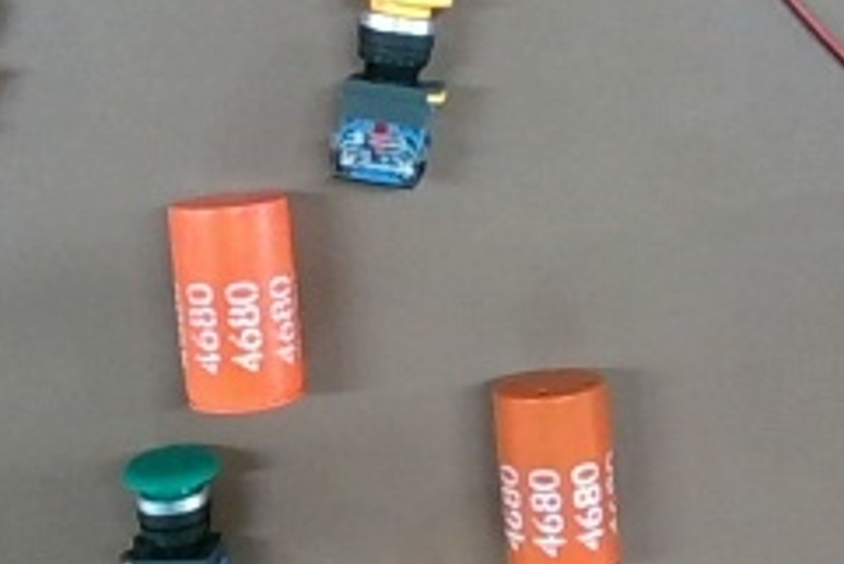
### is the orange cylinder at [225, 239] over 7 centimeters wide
nope

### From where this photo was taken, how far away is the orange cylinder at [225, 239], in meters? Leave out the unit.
0.514

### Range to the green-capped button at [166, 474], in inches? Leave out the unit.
21.3

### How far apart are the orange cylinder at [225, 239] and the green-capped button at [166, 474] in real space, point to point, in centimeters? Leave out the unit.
10.2

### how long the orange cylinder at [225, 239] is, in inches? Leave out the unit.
3.3

